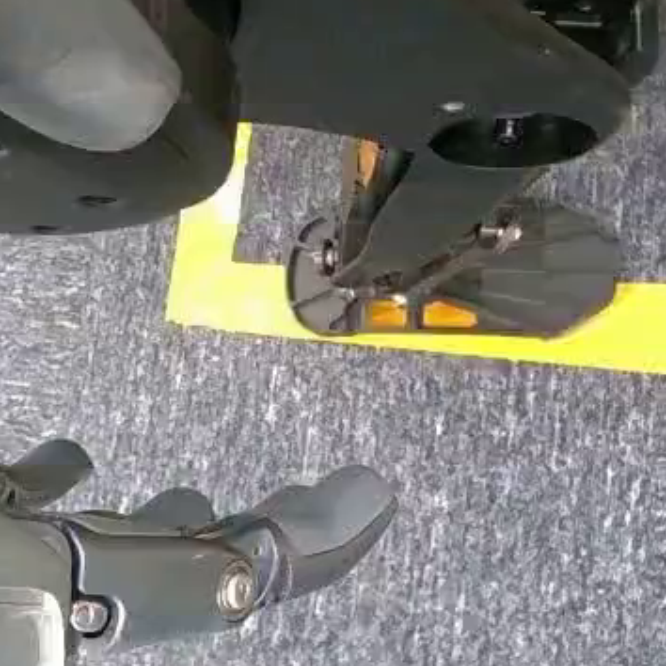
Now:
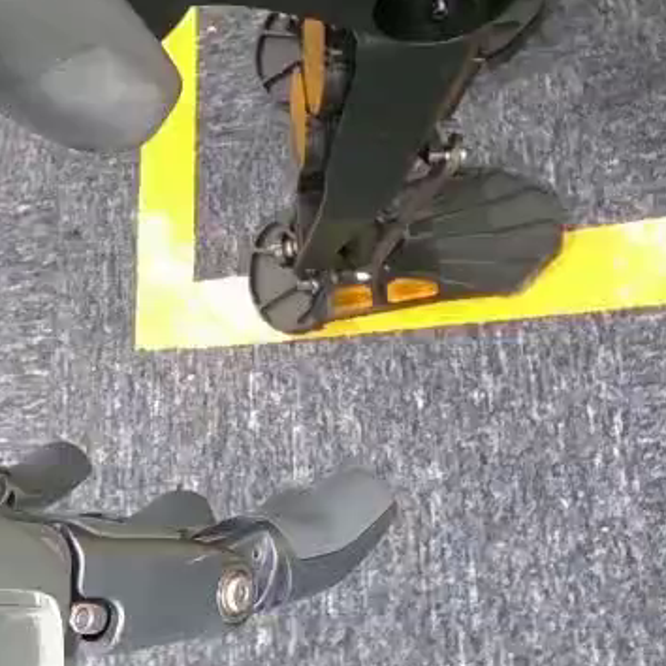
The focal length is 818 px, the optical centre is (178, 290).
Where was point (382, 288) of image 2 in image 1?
[419, 309]
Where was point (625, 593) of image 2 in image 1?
[608, 657]
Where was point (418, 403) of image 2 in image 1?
[437, 429]
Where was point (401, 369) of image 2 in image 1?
[426, 391]
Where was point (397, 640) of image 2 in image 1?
[377, 653]
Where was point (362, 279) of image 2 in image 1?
[399, 301]
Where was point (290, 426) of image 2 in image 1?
[306, 426]
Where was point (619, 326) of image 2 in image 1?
[658, 392]
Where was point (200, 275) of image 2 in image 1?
[239, 257]
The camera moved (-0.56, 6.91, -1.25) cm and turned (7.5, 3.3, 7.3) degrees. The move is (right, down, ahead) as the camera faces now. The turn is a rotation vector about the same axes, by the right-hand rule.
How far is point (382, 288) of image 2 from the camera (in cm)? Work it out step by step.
Same point in image 1: (419, 309)
Lens distortion: small
With the camera's turn undone = (419, 309) rotated by (-7.5, -3.3, -7.3) degrees = (378, 388)
Shift in y = 388 - 288 = 100 px
Pixels from centre = 388 - 290 = 98 px
Depth = (focal length * move down - pixels from centre * move ahead) / shift = (818 * 6.91 - 98 * (-1.25)) / 100 = (5652.38 - (-122.5)) / 100 = 5774.88 / 100 = 57.7 cm
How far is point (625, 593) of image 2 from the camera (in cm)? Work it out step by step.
Same point in image 1: (608, 657)
Lens distortion: small
With the camera's turn undone = (608, 657) rotated by (-7.5, -3.3, -7.3) degrees = (626, 721)
Shift in y = 721 - 593 = 128 px
Pixels from centre = 721 - 290 = 431 px
Depth = (focal length * move down - pixels from centre * move ahead) / shift = (818 * 6.91 - 431 * (-1.25)) / 128 = (5652.38 - (-538.75)) / 128 = 6191.13 / 128 = 48.4 cm
